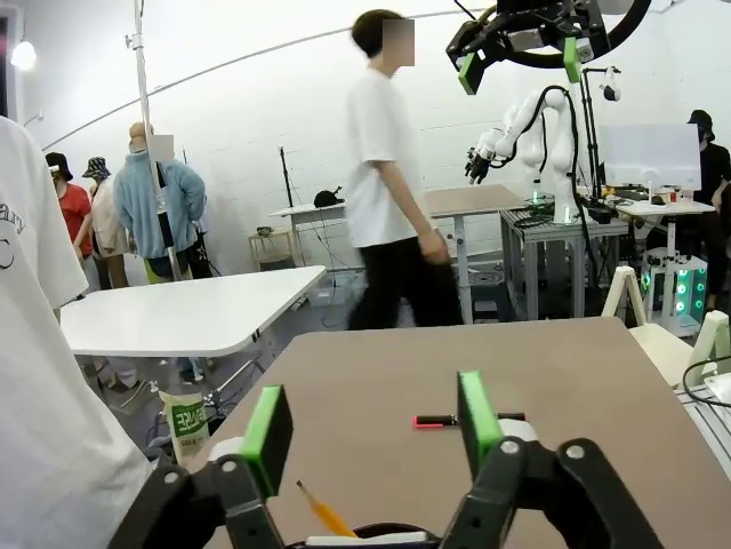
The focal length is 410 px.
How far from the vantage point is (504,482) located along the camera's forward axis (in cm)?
9.4

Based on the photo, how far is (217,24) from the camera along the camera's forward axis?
3.698m

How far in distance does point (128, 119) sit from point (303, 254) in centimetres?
289.6

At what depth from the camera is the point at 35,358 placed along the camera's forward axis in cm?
36.8

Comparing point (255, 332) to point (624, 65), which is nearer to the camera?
point (255, 332)

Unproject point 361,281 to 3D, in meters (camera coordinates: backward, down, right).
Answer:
(-3.595, -0.025, -0.067)

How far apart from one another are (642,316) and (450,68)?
3239 mm

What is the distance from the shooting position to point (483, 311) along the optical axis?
2.668 m

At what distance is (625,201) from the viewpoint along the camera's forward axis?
2.067 meters

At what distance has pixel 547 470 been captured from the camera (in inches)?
4.01

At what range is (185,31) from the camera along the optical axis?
377.6 cm

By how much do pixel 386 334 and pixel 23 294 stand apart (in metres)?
0.577

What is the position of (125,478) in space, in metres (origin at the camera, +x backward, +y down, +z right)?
(-0.446, 0.259, -0.327)

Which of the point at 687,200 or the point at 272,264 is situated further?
the point at 272,264

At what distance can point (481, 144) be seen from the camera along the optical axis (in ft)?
7.192

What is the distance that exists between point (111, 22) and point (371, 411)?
5805 mm

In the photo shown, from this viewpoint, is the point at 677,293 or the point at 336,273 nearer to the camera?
the point at 677,293
